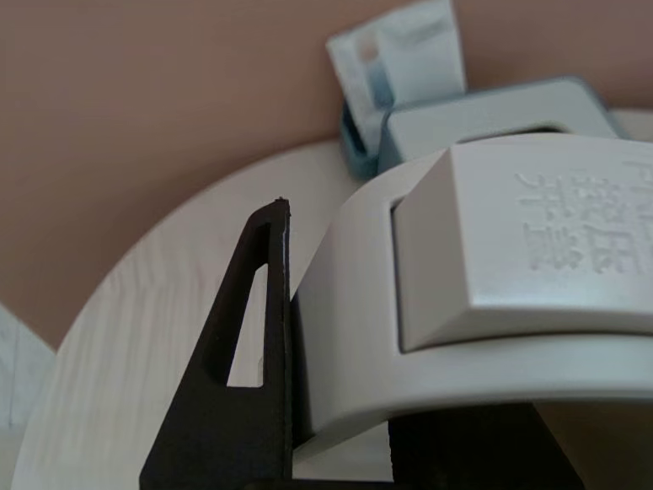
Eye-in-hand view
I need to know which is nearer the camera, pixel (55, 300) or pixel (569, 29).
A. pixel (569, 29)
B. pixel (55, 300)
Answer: A. pixel (569, 29)
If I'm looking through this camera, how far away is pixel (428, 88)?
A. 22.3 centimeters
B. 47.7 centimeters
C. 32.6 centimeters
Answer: B. 47.7 centimeters
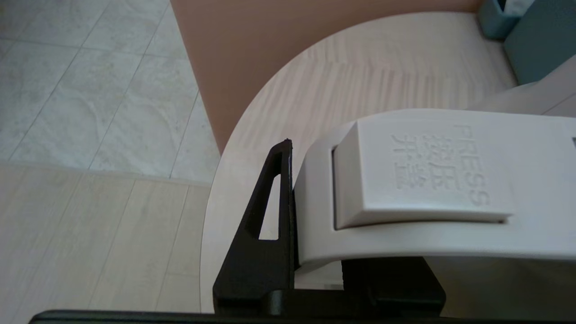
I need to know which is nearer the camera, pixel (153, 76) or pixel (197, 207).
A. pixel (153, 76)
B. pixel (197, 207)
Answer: B. pixel (197, 207)
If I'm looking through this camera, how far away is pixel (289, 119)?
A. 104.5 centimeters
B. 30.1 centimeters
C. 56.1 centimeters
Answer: B. 30.1 centimeters
